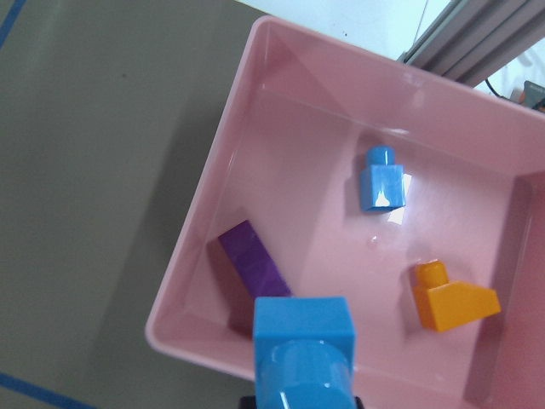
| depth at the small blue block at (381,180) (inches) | 14.4 |
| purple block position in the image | (255,269) |
